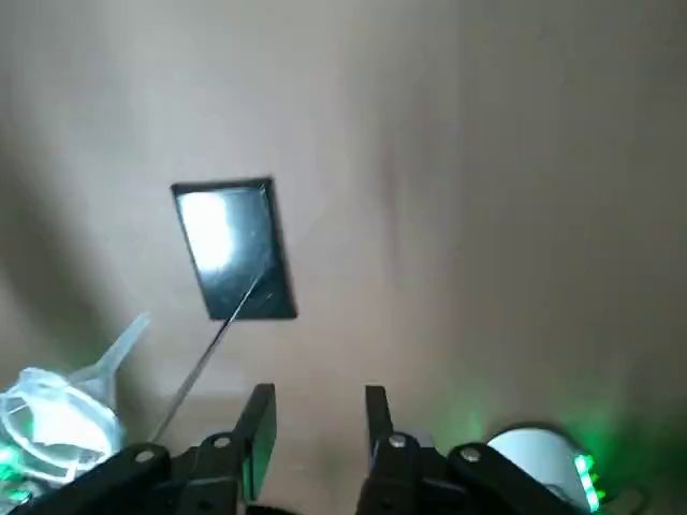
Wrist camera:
Operator: The funnel at (57, 417): left or right of the hand?
Robot: My answer: left.
Operator: How far past the fingertips, in the pointing direction, is the funnel at (57, 417)?
Robot: I'd say 8.1cm.
Operator: Up or down, and how much, to bring the fingers in line with the funnel at (57, 417) in the wrist camera picture?
Robot: Estimate: 4.8cm down.
